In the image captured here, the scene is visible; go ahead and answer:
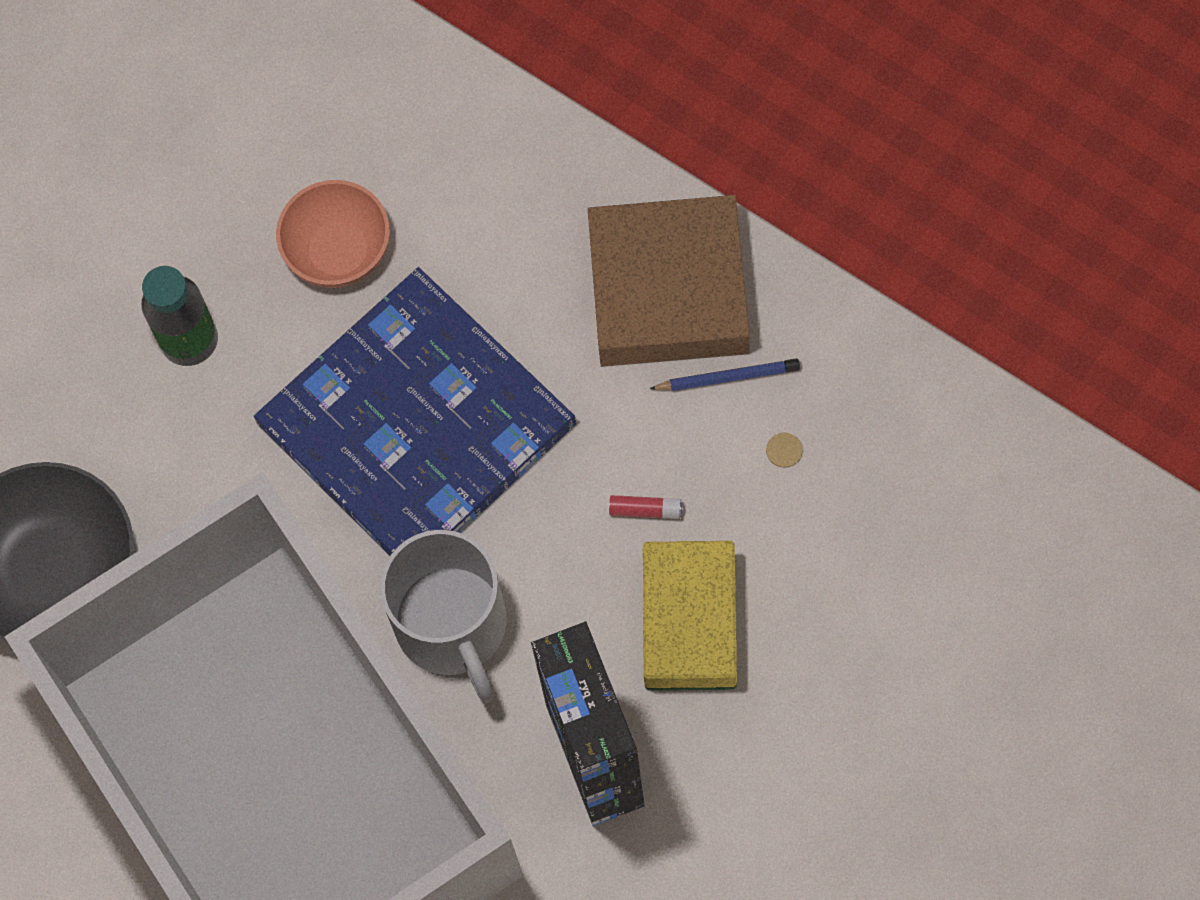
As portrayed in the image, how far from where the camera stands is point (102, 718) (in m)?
2.042

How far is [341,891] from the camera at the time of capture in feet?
6.545

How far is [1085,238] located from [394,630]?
112.1cm

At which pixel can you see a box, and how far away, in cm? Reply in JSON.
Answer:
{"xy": [589, 723], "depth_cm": 185.7}

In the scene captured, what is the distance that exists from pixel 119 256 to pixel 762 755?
0.595 m

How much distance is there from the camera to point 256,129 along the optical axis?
218.9 centimetres

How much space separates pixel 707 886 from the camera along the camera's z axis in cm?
198.8

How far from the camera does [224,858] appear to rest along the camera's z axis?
78.97 inches

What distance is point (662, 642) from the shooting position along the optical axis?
6.594ft

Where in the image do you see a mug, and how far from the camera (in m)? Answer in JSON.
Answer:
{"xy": [445, 605], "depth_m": 2.057}

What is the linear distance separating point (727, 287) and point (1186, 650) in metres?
0.405

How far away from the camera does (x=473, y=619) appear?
6.735 ft

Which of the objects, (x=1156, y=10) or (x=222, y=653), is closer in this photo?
(x=222, y=653)

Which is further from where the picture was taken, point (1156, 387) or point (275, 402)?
point (1156, 387)

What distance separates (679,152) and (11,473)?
1.038m

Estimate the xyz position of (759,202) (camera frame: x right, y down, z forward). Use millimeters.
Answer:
(156, -243, 2910)

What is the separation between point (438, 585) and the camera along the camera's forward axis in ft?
6.765

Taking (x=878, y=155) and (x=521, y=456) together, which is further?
(x=878, y=155)

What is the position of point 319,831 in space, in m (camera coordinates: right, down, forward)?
(-0.190, 0.258, 2.009)
